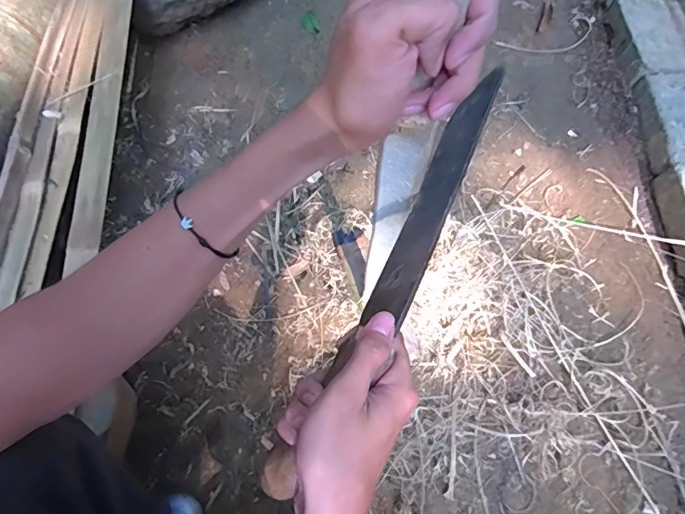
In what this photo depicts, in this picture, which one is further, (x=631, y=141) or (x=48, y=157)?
(x=631, y=141)

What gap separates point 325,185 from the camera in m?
0.863

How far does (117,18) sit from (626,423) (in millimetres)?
1027

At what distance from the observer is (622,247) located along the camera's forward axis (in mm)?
861

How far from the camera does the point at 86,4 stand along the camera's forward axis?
74.8cm

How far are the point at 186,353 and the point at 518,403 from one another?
527 mm

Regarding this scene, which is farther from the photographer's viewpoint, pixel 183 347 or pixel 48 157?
pixel 183 347

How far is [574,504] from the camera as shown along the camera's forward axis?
68.0cm

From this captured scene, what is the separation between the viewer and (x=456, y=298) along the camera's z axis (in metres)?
0.781

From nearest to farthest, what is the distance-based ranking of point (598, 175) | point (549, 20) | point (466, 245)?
point (466, 245) → point (598, 175) → point (549, 20)

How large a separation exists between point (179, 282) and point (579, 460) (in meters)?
0.698

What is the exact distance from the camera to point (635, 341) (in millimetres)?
793

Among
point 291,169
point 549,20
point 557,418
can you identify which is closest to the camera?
point 291,169

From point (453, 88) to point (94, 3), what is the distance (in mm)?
773

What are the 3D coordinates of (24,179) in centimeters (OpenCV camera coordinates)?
(-43.7, -10.6, 61.2)

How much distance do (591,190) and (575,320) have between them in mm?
277

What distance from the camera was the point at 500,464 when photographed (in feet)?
2.294

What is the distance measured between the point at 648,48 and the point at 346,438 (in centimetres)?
105.9

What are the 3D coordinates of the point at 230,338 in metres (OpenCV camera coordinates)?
(-0.183, 0.133, 0.735)

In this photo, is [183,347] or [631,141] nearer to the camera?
[183,347]

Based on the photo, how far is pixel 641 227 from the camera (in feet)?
2.832

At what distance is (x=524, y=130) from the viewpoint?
94.7 cm

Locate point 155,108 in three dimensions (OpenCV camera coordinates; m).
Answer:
(-0.368, -0.291, 0.883)
